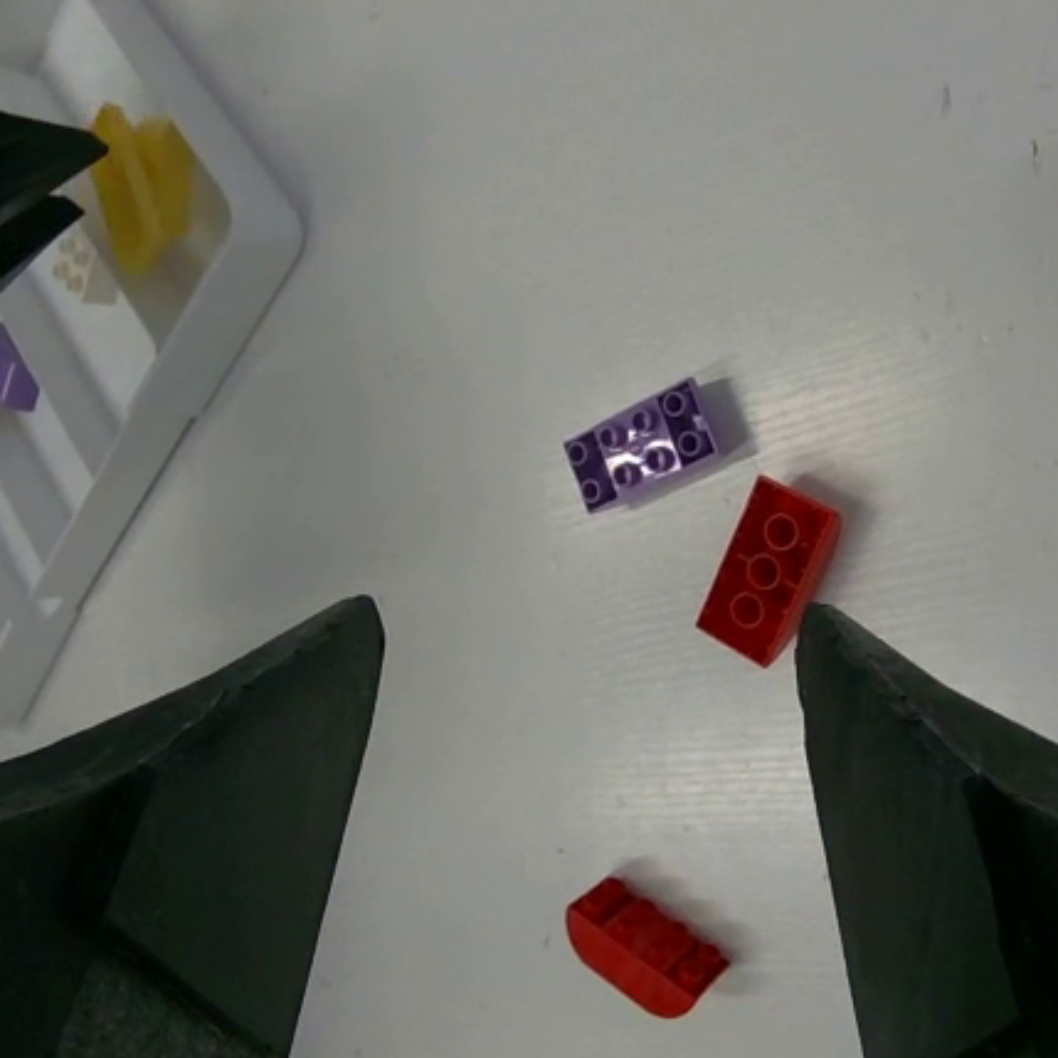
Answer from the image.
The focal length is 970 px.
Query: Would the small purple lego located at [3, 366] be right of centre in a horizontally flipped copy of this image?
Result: yes
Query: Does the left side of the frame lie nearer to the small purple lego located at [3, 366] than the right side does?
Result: yes
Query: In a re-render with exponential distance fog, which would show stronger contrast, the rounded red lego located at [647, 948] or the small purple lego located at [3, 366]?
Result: the rounded red lego
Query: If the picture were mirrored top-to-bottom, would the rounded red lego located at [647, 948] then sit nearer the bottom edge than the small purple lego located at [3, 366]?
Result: no
